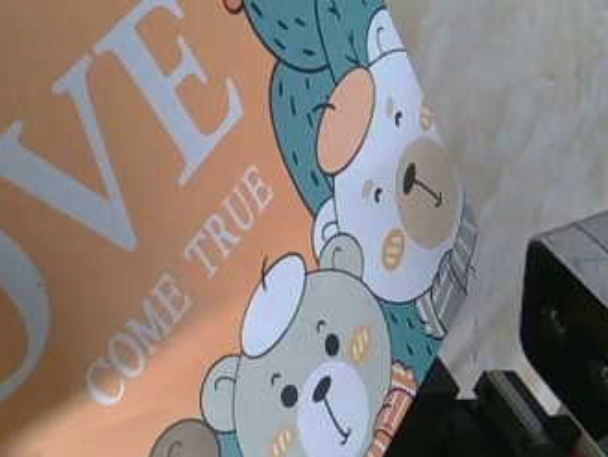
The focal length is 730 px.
Input: quick check: the spot at (346, 361) or the spot at (579, 37) closer to cam? Answer in JSON.
Output: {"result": "spot at (346, 361)"}
Input: Straight-line distance, the spot at (396, 248) to the spot at (346, 361)? (Unit: centimetres) A rough figure will do. Answer in JSON.
Output: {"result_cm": 3}
Input: Need depth of the spot at (215, 34) from the camera. (Unit: centimetres) A rough figure will do. Answer in JSON.
Output: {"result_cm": 11}
Input: Along the viewing direction, how far away is the spot at (84, 87)? (Unit: centimetres) A rough figure will do. Answer in JSON.
Output: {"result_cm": 9}
Input: Of the spot at (158, 326) and the spot at (396, 248), which is a longer way from the camera? Answer in JSON.
Output: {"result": "spot at (396, 248)"}
